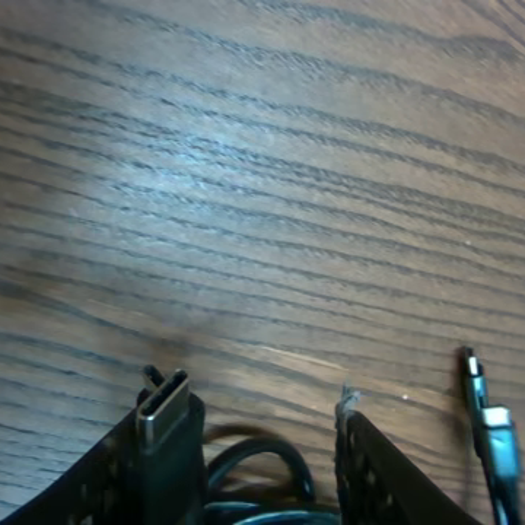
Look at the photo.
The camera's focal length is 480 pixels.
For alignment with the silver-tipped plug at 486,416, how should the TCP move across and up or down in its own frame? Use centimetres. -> right by 9.0, down by 6.1
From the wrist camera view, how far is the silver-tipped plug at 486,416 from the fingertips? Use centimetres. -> 12.7
